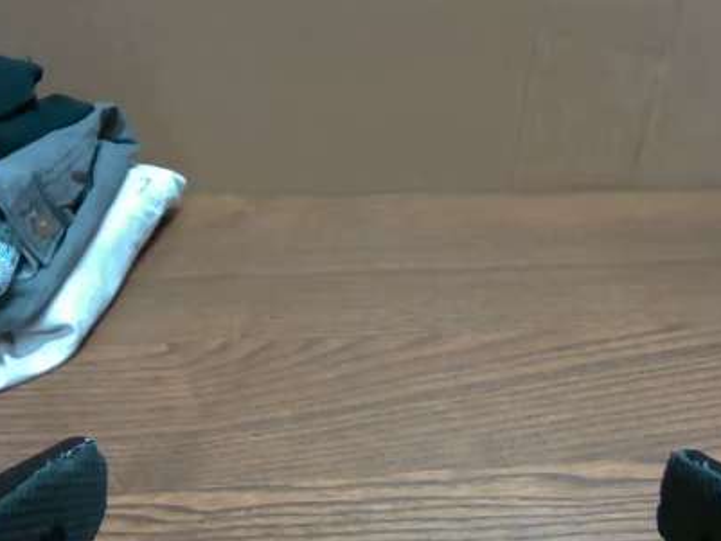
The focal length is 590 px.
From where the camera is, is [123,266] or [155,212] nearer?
[123,266]

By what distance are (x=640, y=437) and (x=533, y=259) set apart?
8.10 inches

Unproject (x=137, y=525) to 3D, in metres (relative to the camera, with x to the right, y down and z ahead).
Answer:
(-0.104, 0.120, 0.278)

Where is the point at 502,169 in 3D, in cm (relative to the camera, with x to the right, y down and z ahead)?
(15.4, -10.9, 62.4)

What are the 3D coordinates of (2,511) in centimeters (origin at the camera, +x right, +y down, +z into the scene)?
(-4.4, 3.0, 7.4)

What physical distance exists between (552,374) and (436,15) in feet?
1.149

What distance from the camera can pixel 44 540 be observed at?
0.271 ft

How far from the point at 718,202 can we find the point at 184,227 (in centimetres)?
56.3

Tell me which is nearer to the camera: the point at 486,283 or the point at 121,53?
the point at 486,283

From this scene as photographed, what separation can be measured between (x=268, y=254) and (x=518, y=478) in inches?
11.28

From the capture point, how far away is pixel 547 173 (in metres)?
0.632

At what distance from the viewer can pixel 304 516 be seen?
284 mm

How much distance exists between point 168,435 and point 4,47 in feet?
1.332

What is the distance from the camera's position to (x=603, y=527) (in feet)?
0.912

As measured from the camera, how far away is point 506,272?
486 millimetres

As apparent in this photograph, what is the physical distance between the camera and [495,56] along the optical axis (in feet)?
1.844

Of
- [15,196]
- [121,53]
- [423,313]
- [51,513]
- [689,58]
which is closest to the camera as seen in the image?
[51,513]

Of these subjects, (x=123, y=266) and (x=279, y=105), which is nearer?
(x=123, y=266)

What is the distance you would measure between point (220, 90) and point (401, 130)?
7.11 inches

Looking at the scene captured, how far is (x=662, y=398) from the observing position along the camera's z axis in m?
0.357

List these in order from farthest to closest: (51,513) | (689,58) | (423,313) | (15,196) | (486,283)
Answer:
1. (689,58)
2. (486,283)
3. (423,313)
4. (15,196)
5. (51,513)

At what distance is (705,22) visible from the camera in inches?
22.22

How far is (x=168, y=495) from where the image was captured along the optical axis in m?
0.293
